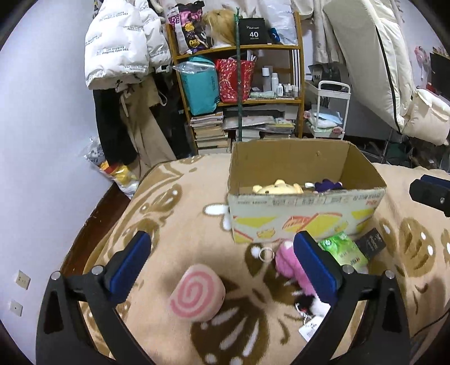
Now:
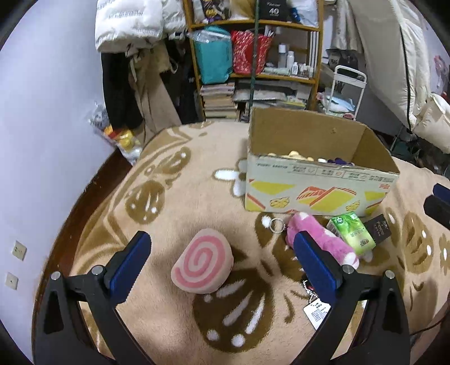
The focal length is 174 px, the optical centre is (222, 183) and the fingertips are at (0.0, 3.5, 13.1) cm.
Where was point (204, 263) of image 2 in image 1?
[196, 295]
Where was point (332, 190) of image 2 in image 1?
[316, 216]
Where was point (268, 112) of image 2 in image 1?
[250, 146]
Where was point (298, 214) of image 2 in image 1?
[284, 244]
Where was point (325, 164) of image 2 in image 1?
[307, 192]
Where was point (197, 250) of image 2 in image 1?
[189, 284]
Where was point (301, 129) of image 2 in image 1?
[284, 157]
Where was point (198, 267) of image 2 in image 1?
[191, 298]
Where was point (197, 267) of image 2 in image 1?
[190, 298]
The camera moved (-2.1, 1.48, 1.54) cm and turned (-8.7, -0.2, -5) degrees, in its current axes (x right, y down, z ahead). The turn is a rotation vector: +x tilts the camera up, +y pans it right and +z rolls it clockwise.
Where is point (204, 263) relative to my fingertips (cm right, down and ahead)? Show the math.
Same point in image 1: (196, 295)
Lens distortion: too large to triangulate
Depth by eye ~ 17.2 cm
Right of the camera ~ -2.0 cm
Down from the camera ~ 8.6 cm
Offset = (right, down, depth) - fingertips = (-2.0, 8.6, 17.2) - (0.0, 3.5, 13.1) = (-2.0, 5.1, 4.1) cm
Between the fingers? no
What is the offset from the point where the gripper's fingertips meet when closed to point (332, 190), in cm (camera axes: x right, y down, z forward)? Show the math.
Same point in image 1: (316, 216)
Lens distortion: too large to triangulate
Depth by eye ~ 20.0 cm
Right of the camera ~ 14.7 cm
Down from the camera ~ 1.0 cm
Offset = (right, down, depth) - fingertips = (14.7, 1.0, 20.0) - (0.0, 3.5, 13.1) = (14.7, -2.5, 6.9) cm
Between the fingers? no
